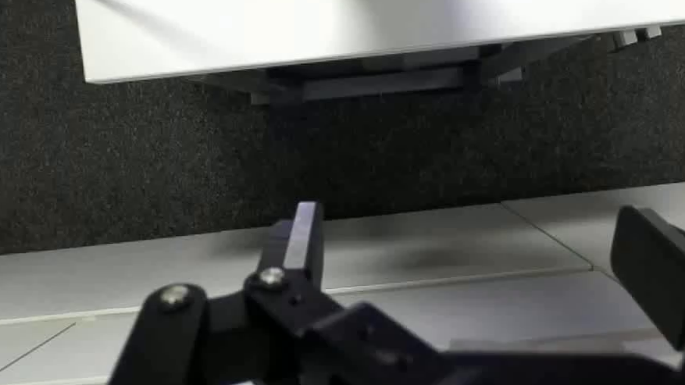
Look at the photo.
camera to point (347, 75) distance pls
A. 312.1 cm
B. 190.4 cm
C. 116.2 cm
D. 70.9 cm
C
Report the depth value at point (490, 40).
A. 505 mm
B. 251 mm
A
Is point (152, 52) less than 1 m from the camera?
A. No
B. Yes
B
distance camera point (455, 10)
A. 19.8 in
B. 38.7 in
A
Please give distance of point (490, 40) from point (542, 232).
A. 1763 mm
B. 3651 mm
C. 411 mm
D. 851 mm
C
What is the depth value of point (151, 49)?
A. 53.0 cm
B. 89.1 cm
A
